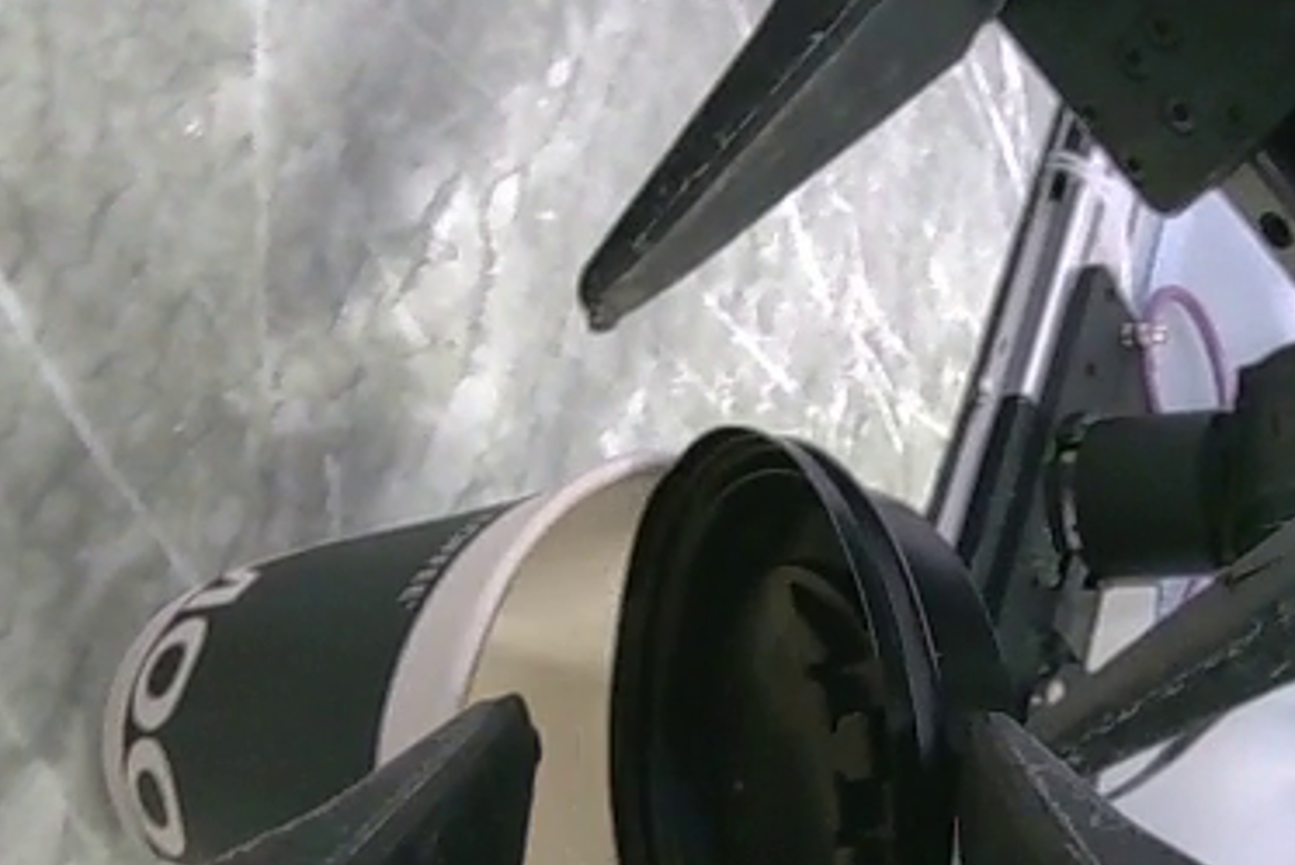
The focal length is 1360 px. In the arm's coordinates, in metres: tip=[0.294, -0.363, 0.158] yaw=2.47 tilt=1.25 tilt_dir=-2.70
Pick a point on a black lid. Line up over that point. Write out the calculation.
Black lid: pixel (803, 654)
Where the gripper would land: (650, 736)
Gap right in the picture ~ 0.009 m
Gap up in the picture ~ 0.008 m
Picture right, in the arm's axes = (cos(yaw), sin(yaw)) = (cos(2.47), sin(2.47)) = (-0.783, 0.622)
Picture up, in the arm's axes = (-sin(yaw), cos(yaw)) = (-0.622, -0.783)
Move = gap right * picture right + gap up * picture up = 0.009 * (-0.783, 0.622) + 0.008 * (-0.622, -0.783) = (-0.012, -0.001) m
Target = tip + move = (0.294, -0.363) + (-0.012, -0.001) = (0.282, -0.364) m
Length of the move = sqrt((-0.012)**2 + (-0.001)**2) = 0.012 m
Already lined up (within 0.02 m)? 0.012 < 0.02, so yes
